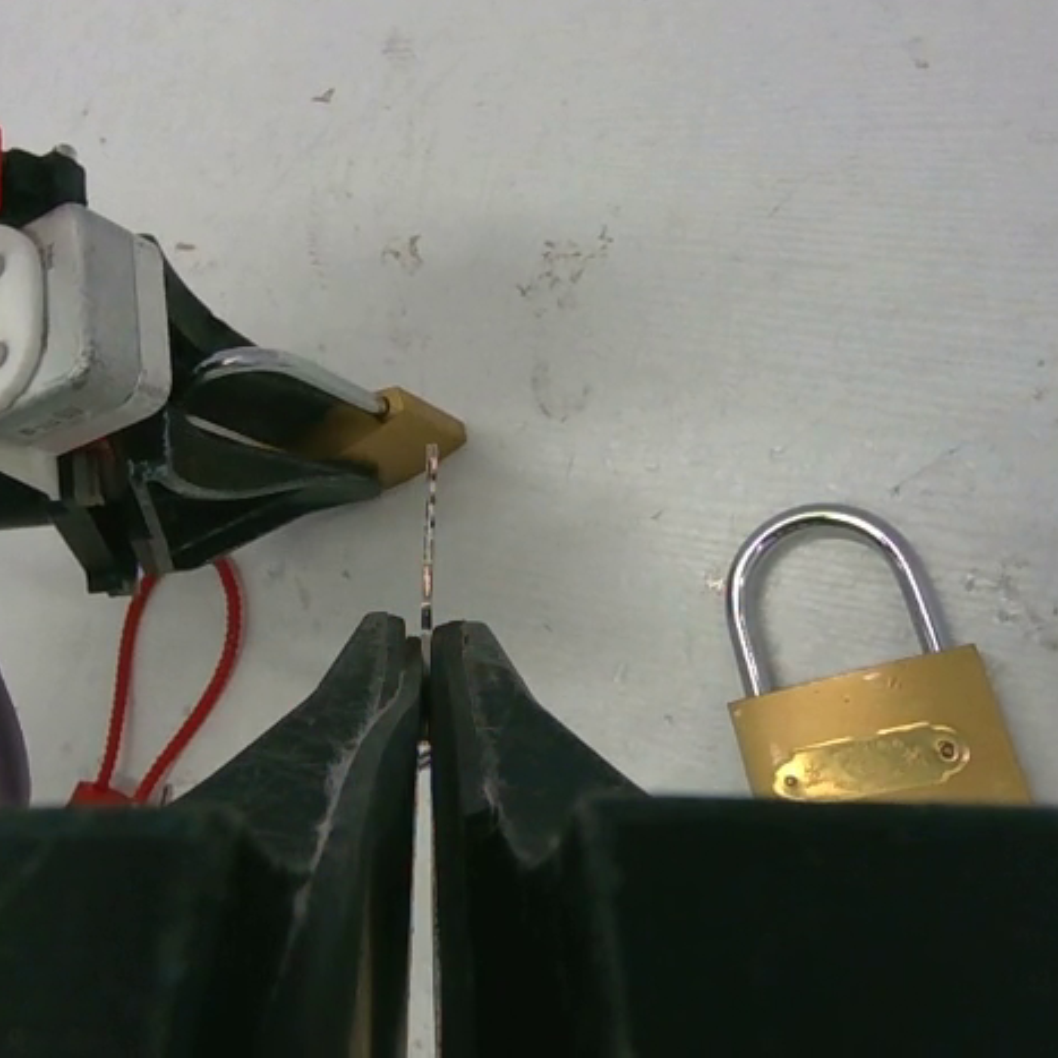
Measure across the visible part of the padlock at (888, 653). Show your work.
Real size ≈ 6.4 cm
Edges: (737, 653), (977, 653)
Size in pixels = 977 - 737 = 240 px
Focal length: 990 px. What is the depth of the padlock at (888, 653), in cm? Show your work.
Depth = focal length * real size / size in pixels = 990 * 6.4 / 240 = 26.4 cm
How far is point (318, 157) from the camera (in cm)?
42.1
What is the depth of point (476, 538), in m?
0.347
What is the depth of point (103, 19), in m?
0.519
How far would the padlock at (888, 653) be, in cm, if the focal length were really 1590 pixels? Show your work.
Depth = focal length * real size / size in pixels = 1590 * 6.4 / 240 = 42.4 cm
